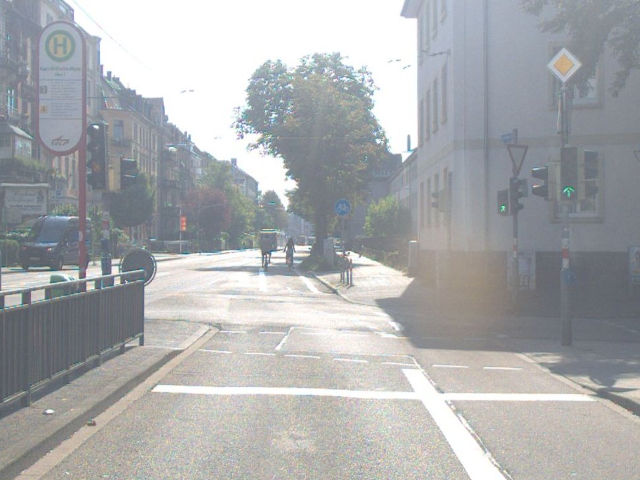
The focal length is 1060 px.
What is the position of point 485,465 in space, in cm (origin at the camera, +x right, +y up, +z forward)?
(118, -154, 757)

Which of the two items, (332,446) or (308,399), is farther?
(308,399)

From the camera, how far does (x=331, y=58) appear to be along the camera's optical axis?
232 ft

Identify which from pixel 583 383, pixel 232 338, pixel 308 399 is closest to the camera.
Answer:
pixel 308 399

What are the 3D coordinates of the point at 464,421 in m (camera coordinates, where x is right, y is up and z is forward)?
(1.30, -1.55, 9.45)

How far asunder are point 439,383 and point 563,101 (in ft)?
61.9

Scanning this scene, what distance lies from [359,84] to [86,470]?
64143mm

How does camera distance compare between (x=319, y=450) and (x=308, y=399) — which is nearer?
(x=319, y=450)

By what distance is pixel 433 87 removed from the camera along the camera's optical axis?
118 ft

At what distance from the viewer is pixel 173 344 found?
51.2 ft

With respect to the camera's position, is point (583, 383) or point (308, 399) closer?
point (308, 399)

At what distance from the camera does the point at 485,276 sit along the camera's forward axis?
3008 cm

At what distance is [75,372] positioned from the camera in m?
10.5

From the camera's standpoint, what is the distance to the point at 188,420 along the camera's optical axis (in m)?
9.30

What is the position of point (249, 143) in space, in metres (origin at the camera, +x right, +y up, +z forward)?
(-4.76, 6.28, 72.39)

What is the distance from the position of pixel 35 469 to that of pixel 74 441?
109cm

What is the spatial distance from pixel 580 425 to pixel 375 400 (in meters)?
2.19

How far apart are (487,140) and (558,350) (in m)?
14.2

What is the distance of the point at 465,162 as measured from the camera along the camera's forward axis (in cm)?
3025

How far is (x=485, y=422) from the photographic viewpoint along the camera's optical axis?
31.2 ft

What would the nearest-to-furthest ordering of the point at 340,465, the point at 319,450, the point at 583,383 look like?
the point at 340,465 < the point at 319,450 < the point at 583,383

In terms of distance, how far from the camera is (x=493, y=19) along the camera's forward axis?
98.3 ft

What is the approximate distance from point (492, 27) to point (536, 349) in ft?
50.7
